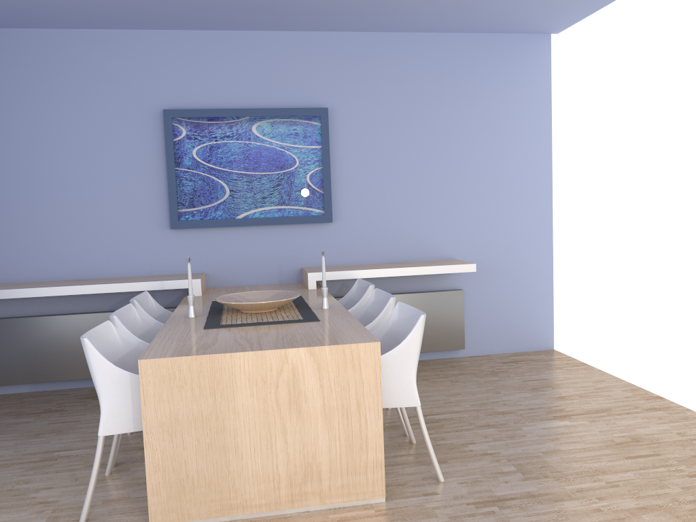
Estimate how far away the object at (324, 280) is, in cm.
352.2
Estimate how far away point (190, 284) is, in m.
3.377
